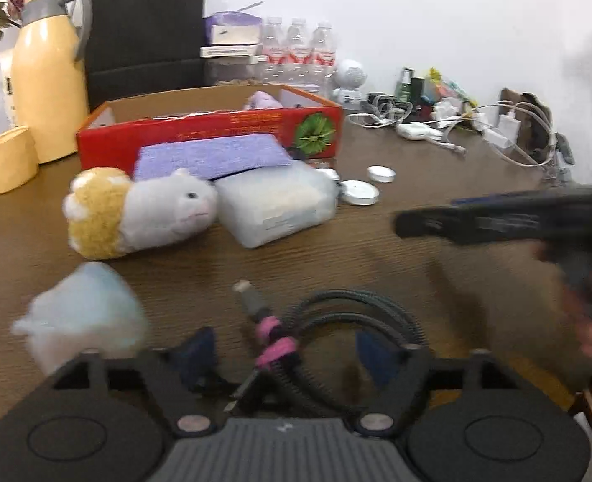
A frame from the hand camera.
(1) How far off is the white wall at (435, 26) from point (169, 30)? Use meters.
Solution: 0.739 m.
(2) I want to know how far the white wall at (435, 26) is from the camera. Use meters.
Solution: 0.708 m.
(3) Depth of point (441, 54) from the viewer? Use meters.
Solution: 0.770 m.
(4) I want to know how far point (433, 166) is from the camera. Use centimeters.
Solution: 43.1 cm.
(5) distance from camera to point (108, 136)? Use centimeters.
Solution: 27.5 cm.
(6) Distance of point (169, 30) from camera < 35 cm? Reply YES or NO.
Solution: NO.
